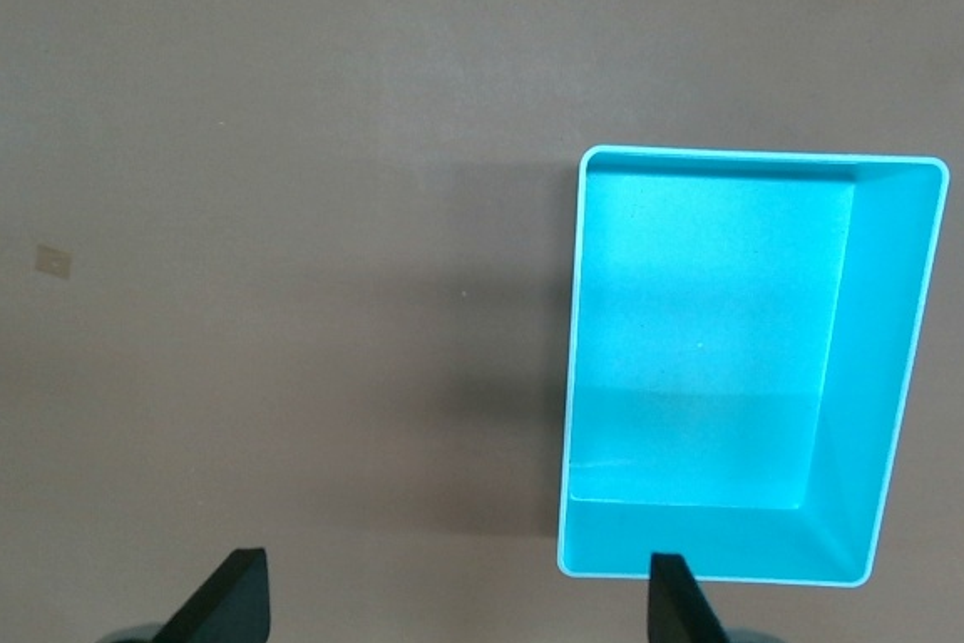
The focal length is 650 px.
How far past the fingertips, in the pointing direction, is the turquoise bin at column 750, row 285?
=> 38.5 centimeters
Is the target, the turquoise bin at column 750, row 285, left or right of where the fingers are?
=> right
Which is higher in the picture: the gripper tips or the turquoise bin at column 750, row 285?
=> the turquoise bin at column 750, row 285
